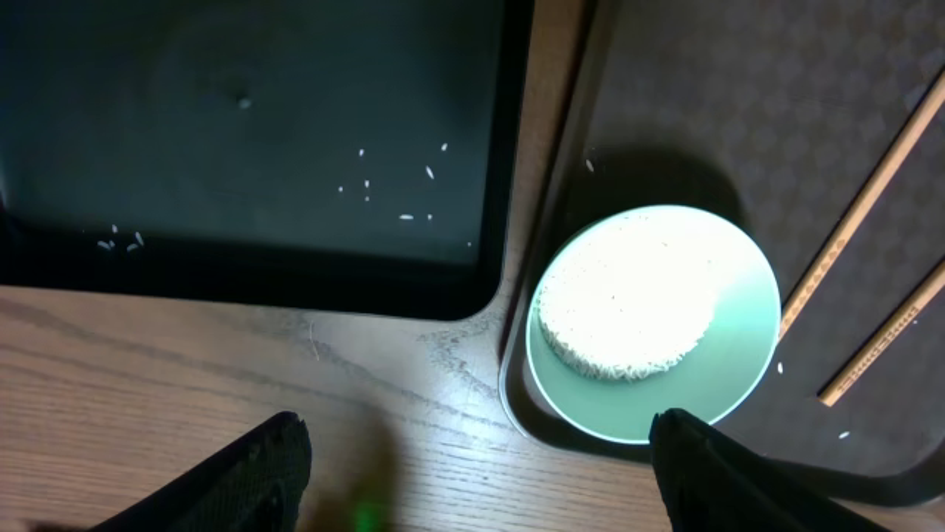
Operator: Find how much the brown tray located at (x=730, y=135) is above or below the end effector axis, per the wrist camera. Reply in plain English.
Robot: Go 0.026 metres up.
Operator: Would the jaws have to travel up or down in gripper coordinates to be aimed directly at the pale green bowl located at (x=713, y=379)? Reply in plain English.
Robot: Move the gripper down.
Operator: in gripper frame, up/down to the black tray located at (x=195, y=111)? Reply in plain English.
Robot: Shift 0.038 metres up to line up.
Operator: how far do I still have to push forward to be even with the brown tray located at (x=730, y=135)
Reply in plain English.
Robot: It's 0.176 metres.
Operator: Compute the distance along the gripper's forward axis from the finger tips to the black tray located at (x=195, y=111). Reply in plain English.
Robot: 0.172 metres in the pointing direction.
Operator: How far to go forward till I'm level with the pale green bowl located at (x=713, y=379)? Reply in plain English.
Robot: The pale green bowl is 0.132 metres ahead.
